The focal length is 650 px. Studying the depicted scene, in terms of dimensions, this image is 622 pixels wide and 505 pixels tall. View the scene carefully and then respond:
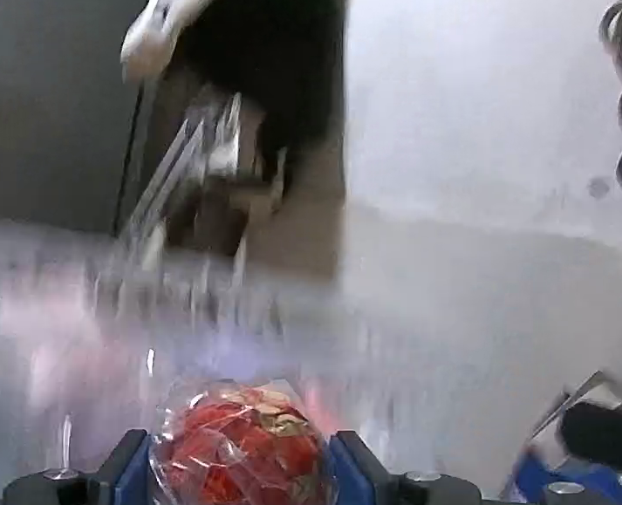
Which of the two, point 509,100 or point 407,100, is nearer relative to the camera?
point 509,100

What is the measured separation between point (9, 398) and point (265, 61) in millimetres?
1211

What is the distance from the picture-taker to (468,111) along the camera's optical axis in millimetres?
1109

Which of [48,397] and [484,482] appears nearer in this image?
[48,397]

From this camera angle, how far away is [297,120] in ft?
4.588

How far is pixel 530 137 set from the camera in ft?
3.237

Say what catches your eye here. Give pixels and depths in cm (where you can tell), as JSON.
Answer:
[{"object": "white wall", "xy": [502, 116], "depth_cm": 104.1}, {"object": "blurred translucent basket", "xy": [101, 343]}, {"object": "blue bag", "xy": [616, 482]}]

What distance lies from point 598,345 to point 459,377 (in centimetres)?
27.0

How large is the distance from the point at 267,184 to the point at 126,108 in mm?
1458

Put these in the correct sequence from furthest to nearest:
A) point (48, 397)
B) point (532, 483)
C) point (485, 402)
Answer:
point (485, 402)
point (532, 483)
point (48, 397)

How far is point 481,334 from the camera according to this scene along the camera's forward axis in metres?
1.023

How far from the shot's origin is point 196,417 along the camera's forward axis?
0.135m

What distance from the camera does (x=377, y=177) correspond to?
1.296 meters

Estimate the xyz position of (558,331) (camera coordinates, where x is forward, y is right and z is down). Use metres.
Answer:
(0.896, 0.362, 0.110)

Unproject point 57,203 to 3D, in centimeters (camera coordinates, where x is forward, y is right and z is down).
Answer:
(256.2, -104.8, -21.4)

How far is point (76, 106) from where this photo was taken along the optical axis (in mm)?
2550

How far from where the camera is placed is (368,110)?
134.2cm

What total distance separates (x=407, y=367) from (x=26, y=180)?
252.5 cm
